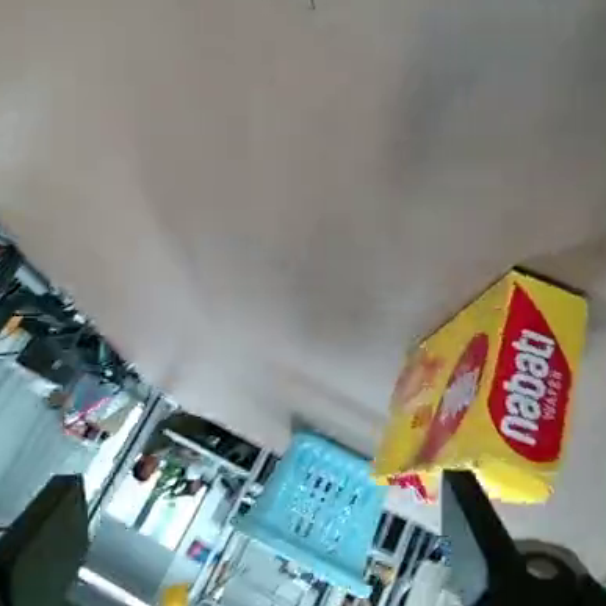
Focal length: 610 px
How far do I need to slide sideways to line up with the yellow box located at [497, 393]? 8.8 centimetres right
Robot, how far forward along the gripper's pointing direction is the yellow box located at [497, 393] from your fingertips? 9.2 centimetres
